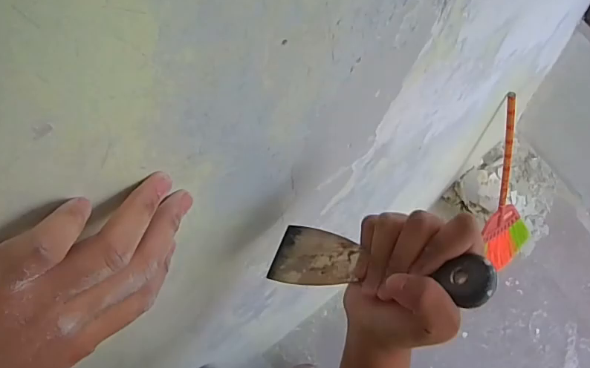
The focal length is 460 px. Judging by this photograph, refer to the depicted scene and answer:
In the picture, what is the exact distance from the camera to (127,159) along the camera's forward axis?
19.0cm

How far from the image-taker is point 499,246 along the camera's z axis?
1.20 meters

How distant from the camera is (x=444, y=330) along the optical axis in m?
0.26

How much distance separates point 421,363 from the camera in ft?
3.77

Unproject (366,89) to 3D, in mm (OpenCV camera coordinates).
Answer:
(52, -68, 323)

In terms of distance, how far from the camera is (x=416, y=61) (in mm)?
343

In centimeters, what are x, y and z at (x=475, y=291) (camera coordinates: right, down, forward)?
(10.9, 6.4, 25.5)

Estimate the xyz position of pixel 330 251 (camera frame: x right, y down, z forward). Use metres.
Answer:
(0.028, 0.053, 0.354)

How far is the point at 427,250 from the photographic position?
27.5 centimetres

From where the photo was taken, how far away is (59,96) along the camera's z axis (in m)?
0.14

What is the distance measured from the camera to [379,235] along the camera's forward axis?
297 mm

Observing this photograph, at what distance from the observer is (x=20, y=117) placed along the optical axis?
128 mm

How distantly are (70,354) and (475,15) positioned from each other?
0.39 meters
